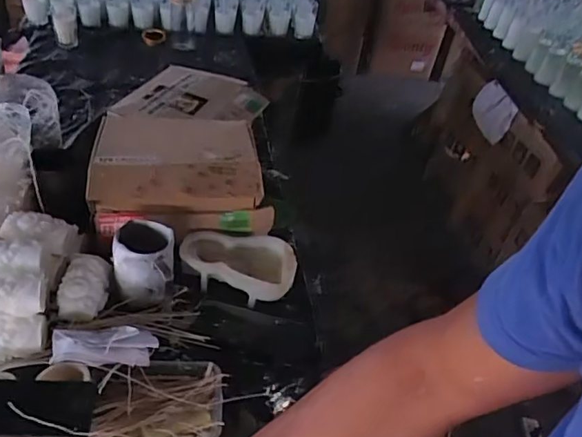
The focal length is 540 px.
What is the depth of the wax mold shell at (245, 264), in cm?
85.3
